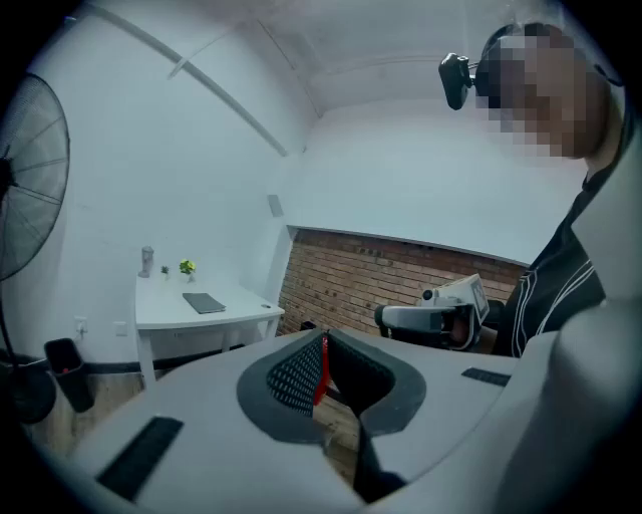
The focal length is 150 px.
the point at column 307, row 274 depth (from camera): 1389 millimeters
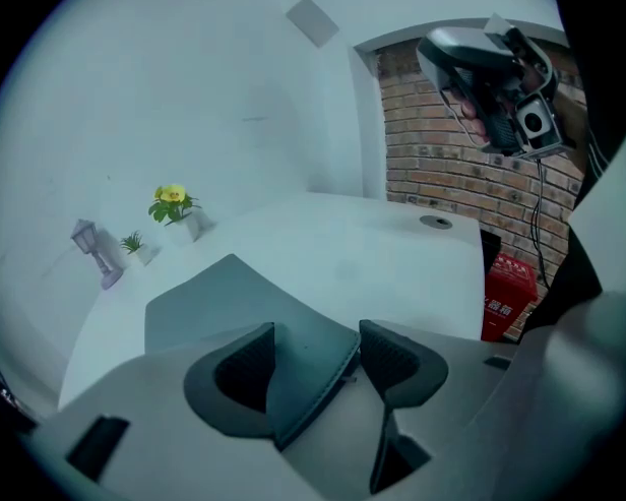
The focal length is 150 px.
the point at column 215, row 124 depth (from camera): 334 millimeters
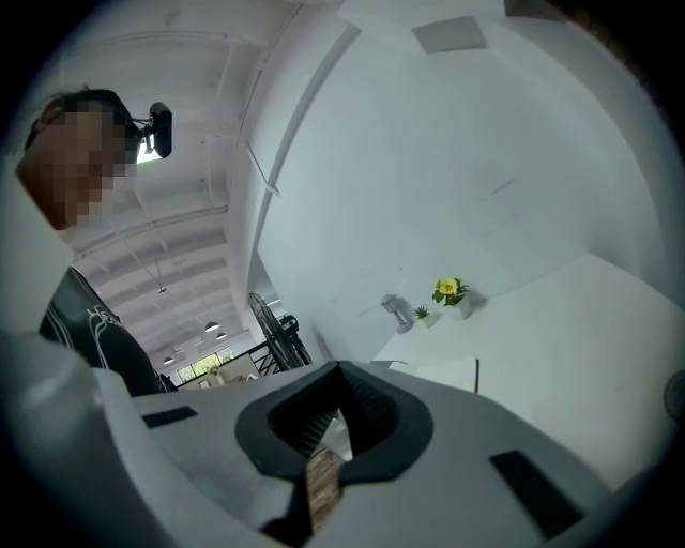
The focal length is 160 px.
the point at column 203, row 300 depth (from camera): 3681 millimeters
